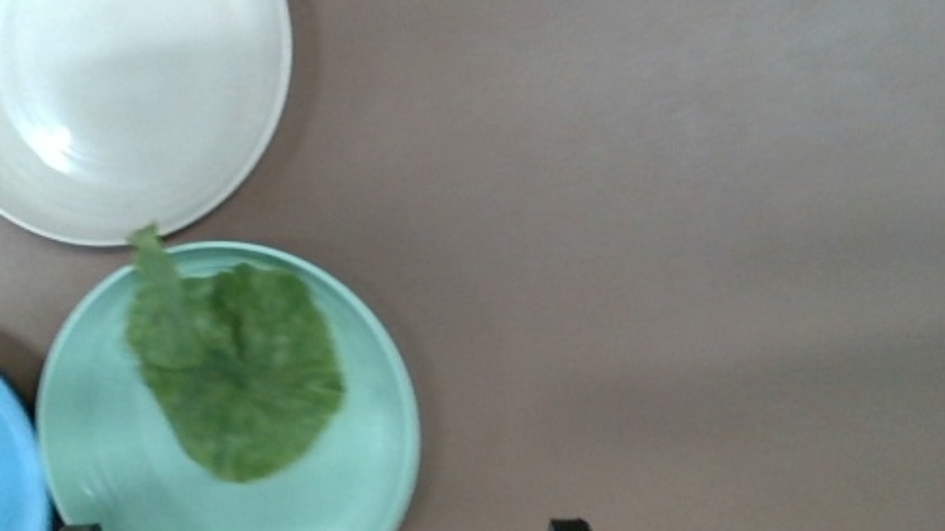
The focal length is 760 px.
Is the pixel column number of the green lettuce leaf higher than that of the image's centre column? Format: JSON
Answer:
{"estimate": "no"}
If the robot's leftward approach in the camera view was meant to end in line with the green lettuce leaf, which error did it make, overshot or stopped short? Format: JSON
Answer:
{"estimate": "stopped short"}
